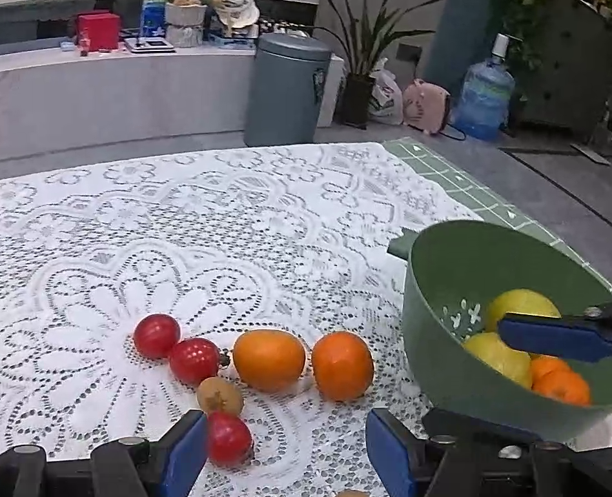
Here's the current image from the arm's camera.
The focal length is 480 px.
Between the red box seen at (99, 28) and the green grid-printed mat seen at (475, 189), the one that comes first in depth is the green grid-printed mat.
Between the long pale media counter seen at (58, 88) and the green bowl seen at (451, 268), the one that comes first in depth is the green bowl.
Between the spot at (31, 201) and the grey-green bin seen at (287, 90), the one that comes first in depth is the spot at (31, 201).
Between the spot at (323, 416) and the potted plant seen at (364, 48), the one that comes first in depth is the spot at (323, 416).
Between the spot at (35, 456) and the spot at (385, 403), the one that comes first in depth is the spot at (35, 456).
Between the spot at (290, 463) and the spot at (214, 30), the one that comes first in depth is the spot at (290, 463).
